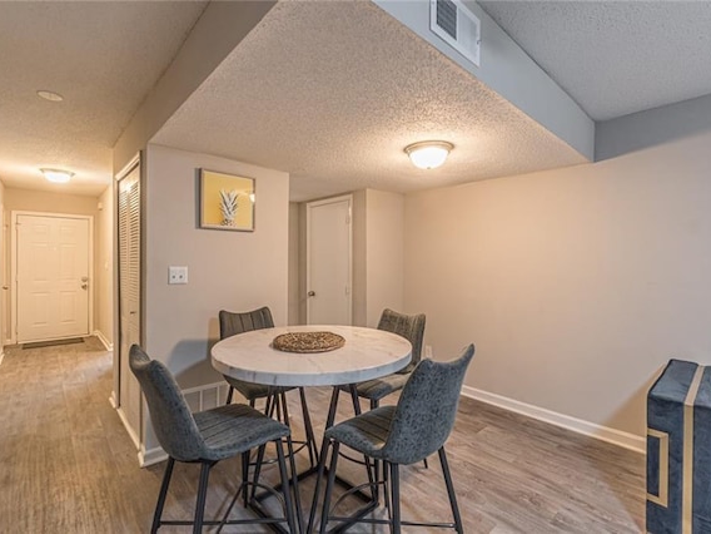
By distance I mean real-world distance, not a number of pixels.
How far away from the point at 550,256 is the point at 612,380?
39.7 inches

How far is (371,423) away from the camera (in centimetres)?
167

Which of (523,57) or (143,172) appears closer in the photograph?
(523,57)

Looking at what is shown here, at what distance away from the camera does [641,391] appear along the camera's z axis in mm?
2517

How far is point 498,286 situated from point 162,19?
3.01m

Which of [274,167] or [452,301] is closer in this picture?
[274,167]

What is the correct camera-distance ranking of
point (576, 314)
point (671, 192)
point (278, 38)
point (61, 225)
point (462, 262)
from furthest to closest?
point (61, 225), point (462, 262), point (576, 314), point (671, 192), point (278, 38)

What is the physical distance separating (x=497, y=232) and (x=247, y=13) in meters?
2.69

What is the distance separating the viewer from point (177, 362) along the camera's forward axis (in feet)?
8.10

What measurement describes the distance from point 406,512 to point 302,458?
0.83 meters

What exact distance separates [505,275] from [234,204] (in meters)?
2.36

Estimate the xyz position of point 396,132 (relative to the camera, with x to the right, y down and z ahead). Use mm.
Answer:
(245, -807, 2179)

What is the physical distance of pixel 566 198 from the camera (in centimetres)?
287

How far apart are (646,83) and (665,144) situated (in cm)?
51

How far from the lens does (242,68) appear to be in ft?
4.77

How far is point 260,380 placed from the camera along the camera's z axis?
1482 millimetres

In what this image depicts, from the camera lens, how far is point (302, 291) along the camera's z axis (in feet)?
16.0

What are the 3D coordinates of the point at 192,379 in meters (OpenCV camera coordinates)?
(-1.14, 0.78, 2.54)

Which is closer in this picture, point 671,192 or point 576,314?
point 671,192

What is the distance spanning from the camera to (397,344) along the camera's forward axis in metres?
2.03

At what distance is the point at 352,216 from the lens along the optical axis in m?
4.04

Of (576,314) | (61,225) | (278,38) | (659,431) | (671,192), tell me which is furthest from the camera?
(61,225)

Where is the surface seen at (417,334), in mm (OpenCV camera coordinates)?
(447, 481, 2610)
